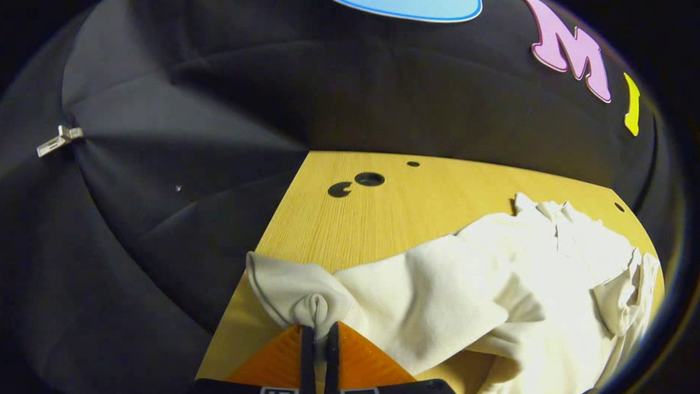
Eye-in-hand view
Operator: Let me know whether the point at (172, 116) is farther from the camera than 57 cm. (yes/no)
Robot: no
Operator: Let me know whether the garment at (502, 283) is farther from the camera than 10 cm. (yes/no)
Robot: yes
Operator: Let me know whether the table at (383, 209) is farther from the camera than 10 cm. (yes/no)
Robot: yes
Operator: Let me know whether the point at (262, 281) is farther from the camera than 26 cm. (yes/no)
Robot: no
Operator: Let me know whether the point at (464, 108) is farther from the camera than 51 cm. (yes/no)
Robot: no
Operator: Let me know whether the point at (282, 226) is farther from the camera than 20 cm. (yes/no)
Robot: yes
